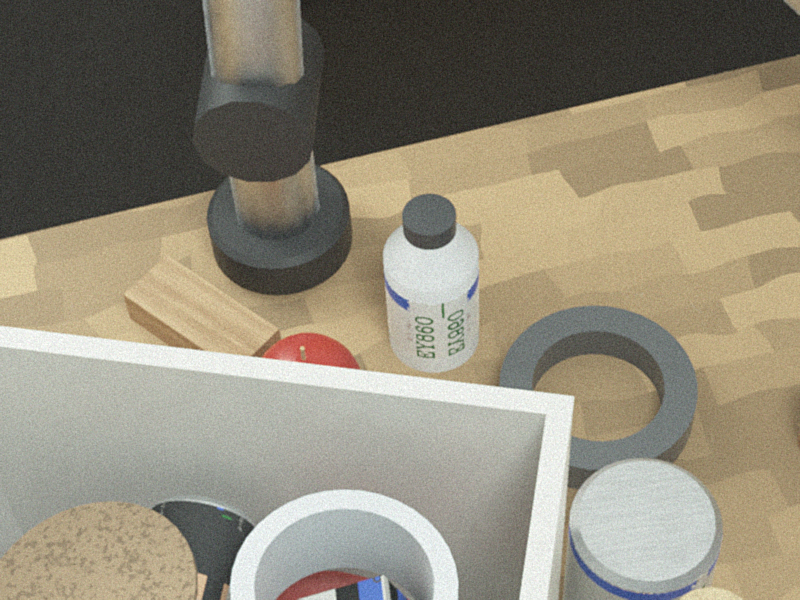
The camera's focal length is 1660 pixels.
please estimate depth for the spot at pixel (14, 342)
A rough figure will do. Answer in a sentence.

The photo places the spot at pixel (14, 342) at a depth of 75 cm.

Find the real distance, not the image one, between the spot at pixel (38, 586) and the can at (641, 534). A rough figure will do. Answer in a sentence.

A straight line from the spot at pixel (38, 586) to the can at (641, 534) would be 28 cm long.

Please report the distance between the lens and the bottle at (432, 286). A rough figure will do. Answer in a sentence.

The range from the camera to the bottle at (432, 286) is 93 cm.

